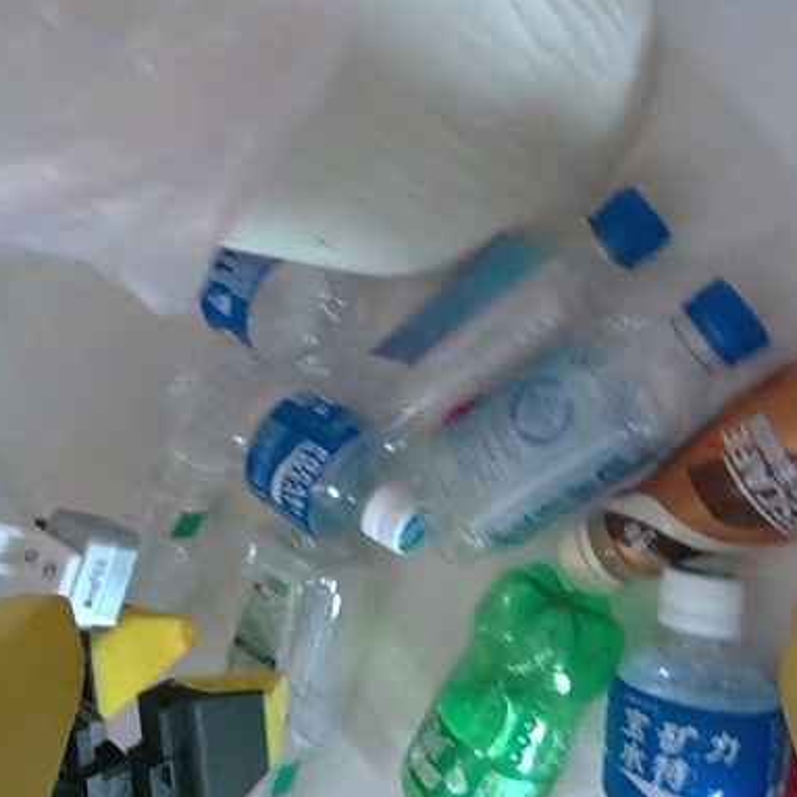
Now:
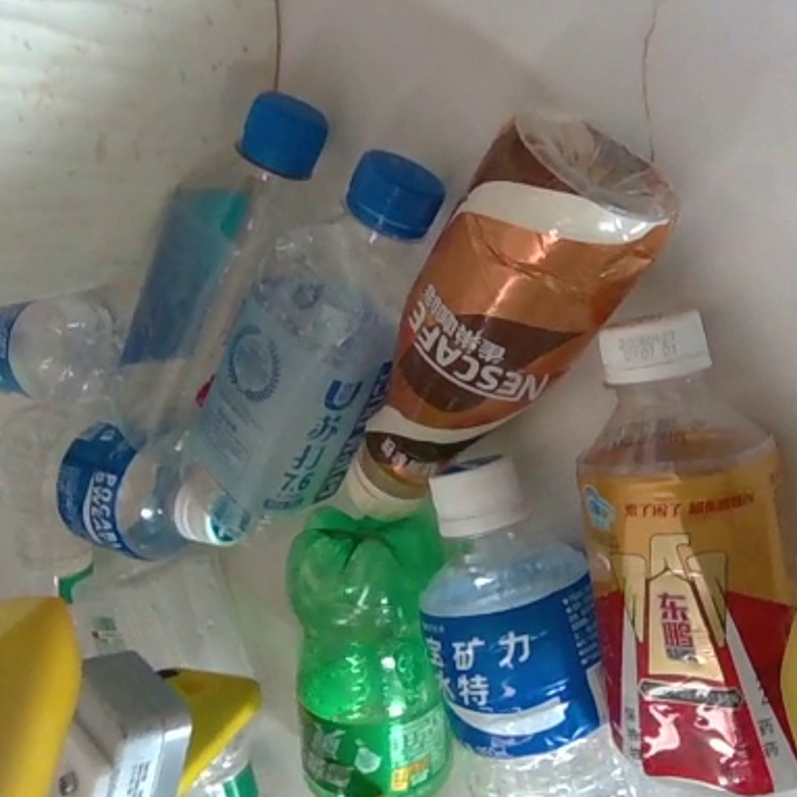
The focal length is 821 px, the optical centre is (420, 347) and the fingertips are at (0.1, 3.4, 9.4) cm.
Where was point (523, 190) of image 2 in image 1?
out of view
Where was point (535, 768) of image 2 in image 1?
out of view
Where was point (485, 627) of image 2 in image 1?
[702, 720]
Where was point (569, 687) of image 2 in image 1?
out of view
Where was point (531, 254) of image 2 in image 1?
out of view
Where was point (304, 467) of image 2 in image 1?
[544, 516]
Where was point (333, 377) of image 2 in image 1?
[618, 453]
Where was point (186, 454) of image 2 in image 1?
[417, 460]
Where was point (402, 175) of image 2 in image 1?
[740, 308]
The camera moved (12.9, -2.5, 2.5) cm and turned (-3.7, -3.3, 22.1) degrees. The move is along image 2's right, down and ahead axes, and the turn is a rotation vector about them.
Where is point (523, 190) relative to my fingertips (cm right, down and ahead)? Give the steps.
Match in image 1: out of view, so can't triangulate
Estimated depth: about 21.8 cm
Right of the camera = (x - centre x) * depth / focal length = (523 - 420) * 21.8 / 821 = 2.7 cm
Down from the camera = (y - centre y) * depth / focal length = (190 - 347) * 21.8 / 821 = -4.2 cm
Offset = (right, down, depth) - fingertips = (2.7, -4.2, 21.8) - (0.1, 3.4, 9.4) = (2.6, -7.6, 12.4) cm
Would the fingertips close on that exact spot? no
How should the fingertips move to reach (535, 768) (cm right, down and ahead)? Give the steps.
Match in image 1: out of view, so can't triangulate
Estimated depth: about 25.5 cm
Right of the camera = (x - centre x) * depth / focal length = (535 - 420) * 25.5 / 821 = 3.6 cm
Down from the camera = (y - centre y) * depth / focal length = (768 - 347) * 25.5 / 821 = 13.1 cm
Offset = (right, down, depth) - fingertips = (3.6, 13.1, 25.5) - (0.1, 3.4, 9.4) = (3.5, 9.7, 16.1) cm
Would the fingertips close on that exact spot? no
